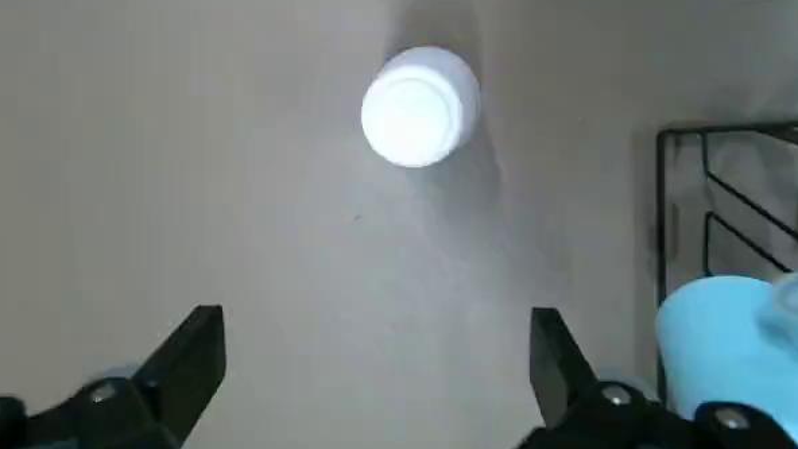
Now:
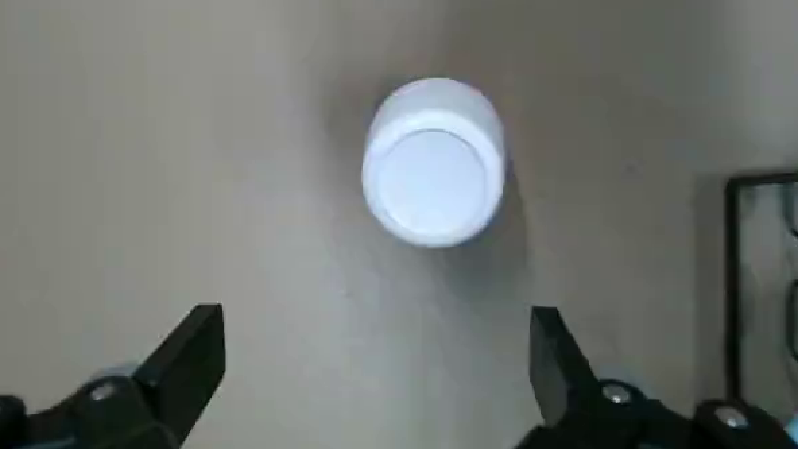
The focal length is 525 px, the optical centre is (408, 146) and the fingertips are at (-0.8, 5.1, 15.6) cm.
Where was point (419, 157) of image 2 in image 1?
[399, 99]
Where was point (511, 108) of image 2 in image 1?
[490, 73]
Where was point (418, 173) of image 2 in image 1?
[399, 112]
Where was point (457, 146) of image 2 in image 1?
[428, 91]
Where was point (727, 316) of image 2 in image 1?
[656, 246]
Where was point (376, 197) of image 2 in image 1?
[368, 131]
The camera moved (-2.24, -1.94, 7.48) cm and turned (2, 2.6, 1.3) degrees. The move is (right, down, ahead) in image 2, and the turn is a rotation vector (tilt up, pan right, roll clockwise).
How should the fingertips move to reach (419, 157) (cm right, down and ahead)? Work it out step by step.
Same point in image 1: (399, 99)
Lens distortion: small
With the camera's turn undone = (399, 99) rotated by (-2, -2.6, -1.3) degrees = (374, 118)
Disparity in x = 374 - 419 = -45 px
Pixels from centre = 374 - 408 = -34 px
Depth = (focal length · move right - pixels from centre · move ahead) / disparity = (525 · (-2.24) - (-34) · 7.48) / (-45) = (-1176 - (-254.32)) / (-45) = -921.68 / (-45) = 20.5 cm
Right of the camera = (x - centre x) · depth / focal length = (419 - 408) · 20.5 / 525 = 0.4 cm
Down from the camera = (y - centre y) · depth / focal length = (157 - 146) · 20.5 / 525 = 0.4 cm
From the fingertips = (right, down, depth) - fingertips = (0.4, 0.4, 20.5) - (-0.8, 5.1, 15.6) = (1.2, -4.7, 4.9) cm
Is that point where the fingertips would close? no
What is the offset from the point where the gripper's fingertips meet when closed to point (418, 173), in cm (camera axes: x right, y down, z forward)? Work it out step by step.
Same point in image 1: (399, 112)
Lens distortion: small
With the camera's turn undone = (399, 112) rotated by (-2, -2.6, -1.3) degrees = (375, 131)
Disparity in x = 375 - 418 = -43 px
Pixels from centre = 375 - 408 = -33 px
Depth = (focal length · move right - pixels from centre · move ahead) / disparity = (525 · (-2.24) - (-33) · 7.48) / (-43) = (-1176 - (-246.84)) / (-43) = -929.16 / (-43) = 21.6 cm
Right of the camera = (x - centre x) · depth / focal length = (418 - 408) · 21.6 / 525 = 0.4 cm
Down from the camera = (y - centre y) · depth / focal length = (173 - 146) · 21.6 / 525 = 1.1 cm
From the fingertips = (right, down, depth) - fingertips = (0.4, 1.1, 21.6) - (-0.8, 5.1, 15.6) = (1.2, -4.0, 6.0) cm
Is that point where the fingertips would close? no
